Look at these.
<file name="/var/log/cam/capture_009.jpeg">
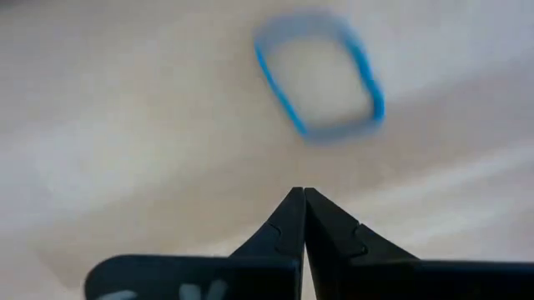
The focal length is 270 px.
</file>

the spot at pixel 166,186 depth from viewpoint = 14 cm
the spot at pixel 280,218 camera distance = 8 cm
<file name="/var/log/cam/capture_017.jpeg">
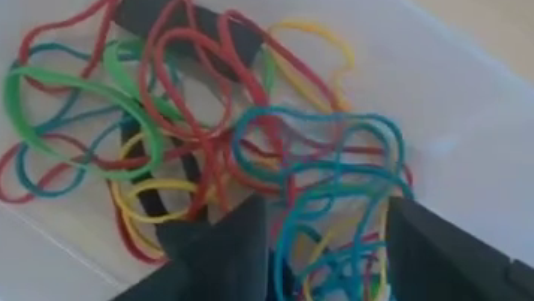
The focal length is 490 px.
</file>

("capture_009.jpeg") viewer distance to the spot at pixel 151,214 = 14 cm
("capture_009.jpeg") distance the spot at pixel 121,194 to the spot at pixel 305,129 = 10 cm
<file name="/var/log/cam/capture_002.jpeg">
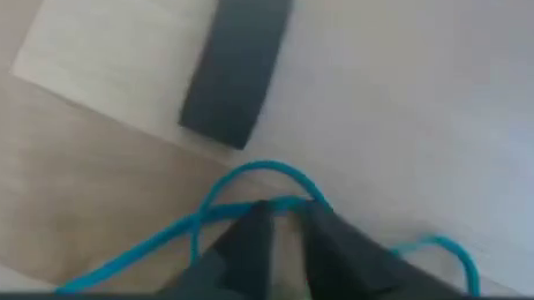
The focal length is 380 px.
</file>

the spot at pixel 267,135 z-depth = 10 cm
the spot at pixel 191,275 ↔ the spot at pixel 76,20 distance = 7 cm
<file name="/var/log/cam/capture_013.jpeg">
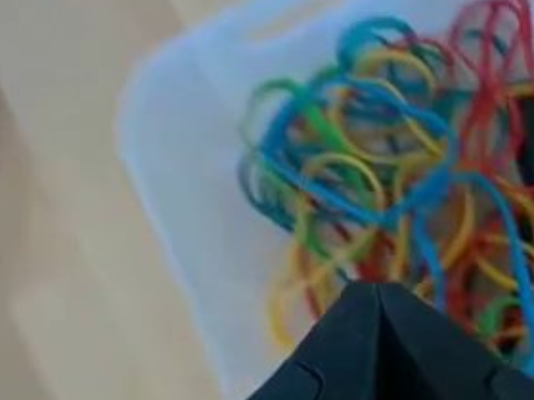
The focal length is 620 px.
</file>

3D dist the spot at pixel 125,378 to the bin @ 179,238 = 7 cm
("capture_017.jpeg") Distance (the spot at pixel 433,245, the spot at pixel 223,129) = 12 cm
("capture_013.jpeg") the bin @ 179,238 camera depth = 27 cm
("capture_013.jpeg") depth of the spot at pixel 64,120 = 29 cm
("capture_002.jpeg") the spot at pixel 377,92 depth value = 10 cm
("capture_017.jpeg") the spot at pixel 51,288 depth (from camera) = 20 cm
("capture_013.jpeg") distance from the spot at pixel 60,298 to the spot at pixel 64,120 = 8 cm
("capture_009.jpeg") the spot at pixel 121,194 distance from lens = 14 cm
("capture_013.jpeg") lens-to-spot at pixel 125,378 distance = 28 cm
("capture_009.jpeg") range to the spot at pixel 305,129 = 13 cm
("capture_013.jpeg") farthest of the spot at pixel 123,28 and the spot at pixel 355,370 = the spot at pixel 123,28
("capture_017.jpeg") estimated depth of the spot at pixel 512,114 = 21 cm
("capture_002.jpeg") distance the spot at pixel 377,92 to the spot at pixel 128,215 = 7 cm
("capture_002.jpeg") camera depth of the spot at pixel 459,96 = 11 cm
